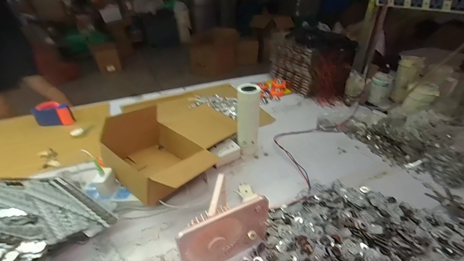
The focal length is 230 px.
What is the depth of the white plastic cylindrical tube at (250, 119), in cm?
68.2
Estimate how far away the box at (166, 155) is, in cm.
61.0
